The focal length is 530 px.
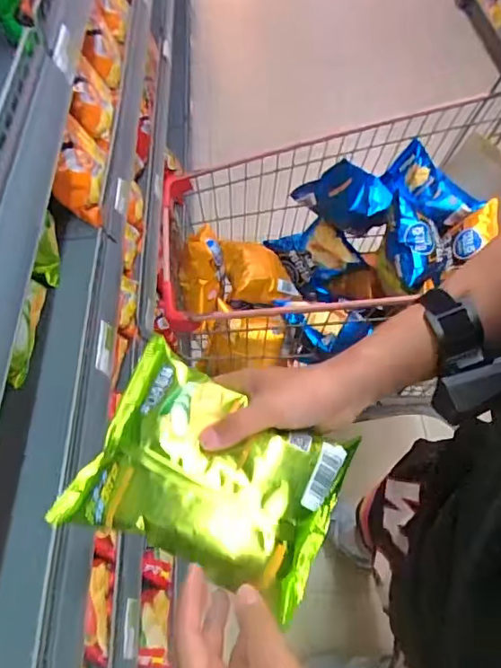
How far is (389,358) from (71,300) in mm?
630

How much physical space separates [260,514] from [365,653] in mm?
946

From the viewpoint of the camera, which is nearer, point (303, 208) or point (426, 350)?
point (426, 350)

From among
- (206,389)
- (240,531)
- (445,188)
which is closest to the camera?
(240,531)

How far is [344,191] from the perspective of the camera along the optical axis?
3.200 ft

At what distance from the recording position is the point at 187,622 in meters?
0.34

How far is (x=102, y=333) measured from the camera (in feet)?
2.51

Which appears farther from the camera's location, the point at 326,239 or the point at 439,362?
the point at 326,239

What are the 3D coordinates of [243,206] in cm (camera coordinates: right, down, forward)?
(-1.4, -26.0, 107.7)

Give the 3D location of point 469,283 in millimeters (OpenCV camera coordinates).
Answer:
(176, -41, 422)

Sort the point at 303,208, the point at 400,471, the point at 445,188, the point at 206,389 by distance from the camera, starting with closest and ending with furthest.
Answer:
the point at 206,389, the point at 400,471, the point at 445,188, the point at 303,208

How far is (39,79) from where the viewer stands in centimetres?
61.7

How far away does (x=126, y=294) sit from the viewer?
107.1 cm

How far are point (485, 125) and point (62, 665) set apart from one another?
1162 millimetres

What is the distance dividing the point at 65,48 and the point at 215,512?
577 mm

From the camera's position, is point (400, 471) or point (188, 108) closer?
point (400, 471)

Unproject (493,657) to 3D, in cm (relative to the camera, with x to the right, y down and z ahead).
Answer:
(19.5, 25.9, 42.1)

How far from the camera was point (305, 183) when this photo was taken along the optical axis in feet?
3.38

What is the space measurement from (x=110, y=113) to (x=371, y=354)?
30.49 inches

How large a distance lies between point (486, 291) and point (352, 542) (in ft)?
2.97

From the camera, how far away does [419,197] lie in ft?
3.27

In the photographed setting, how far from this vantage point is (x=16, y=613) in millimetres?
788

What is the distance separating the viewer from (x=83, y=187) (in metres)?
0.82
